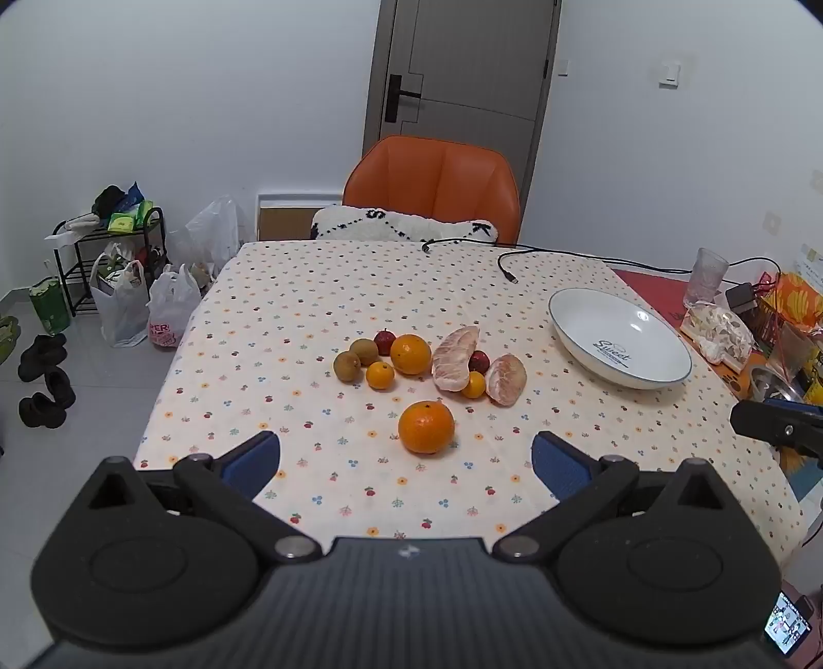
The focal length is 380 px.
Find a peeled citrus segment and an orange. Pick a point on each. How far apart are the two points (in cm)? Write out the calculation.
Peeled citrus segment: at (450, 361), depth ≈ 35.6 cm
Orange: at (427, 423), depth ≈ 27.7 cm
Difference in the image plane ≈ 5.0 cm
Depth difference = 35.6 − 27.7 = 7.9 cm
Total distance = √(difference in the image plane² + depth difference²) = √(5.0² + 7.9²) = 9.3 cm
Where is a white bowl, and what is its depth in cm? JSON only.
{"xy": [621, 342], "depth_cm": 46.1}
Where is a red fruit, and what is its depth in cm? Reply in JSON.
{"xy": [478, 363], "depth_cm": 36.6}
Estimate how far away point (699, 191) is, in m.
0.844
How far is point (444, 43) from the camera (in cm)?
134.9
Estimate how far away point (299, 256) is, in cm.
56.6
